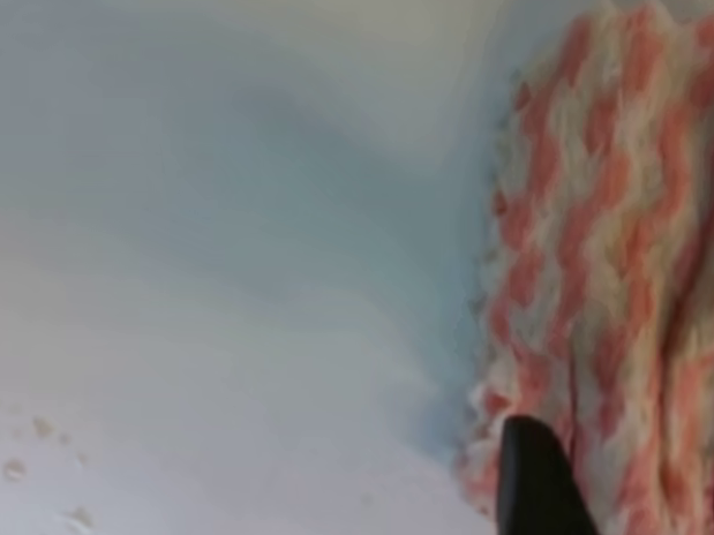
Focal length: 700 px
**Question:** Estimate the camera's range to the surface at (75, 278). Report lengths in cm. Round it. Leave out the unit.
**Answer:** 18

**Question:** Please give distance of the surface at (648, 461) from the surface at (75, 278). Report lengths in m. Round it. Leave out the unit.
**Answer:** 0.15

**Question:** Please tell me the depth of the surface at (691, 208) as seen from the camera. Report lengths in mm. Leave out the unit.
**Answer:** 160

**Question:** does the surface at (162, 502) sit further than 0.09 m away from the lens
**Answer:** yes

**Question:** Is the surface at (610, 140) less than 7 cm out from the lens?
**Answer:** no

